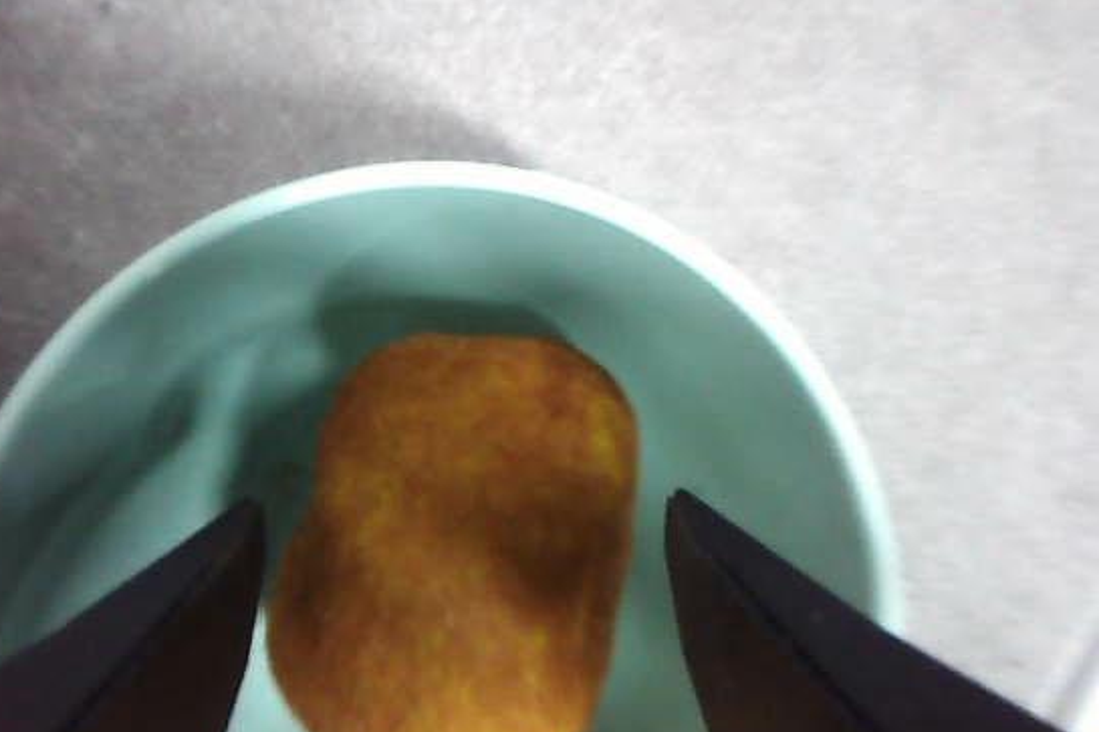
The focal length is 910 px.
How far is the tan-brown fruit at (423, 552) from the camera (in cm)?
13.5
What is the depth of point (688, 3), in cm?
18.1
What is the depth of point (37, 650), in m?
0.084
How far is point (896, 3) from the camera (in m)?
0.186
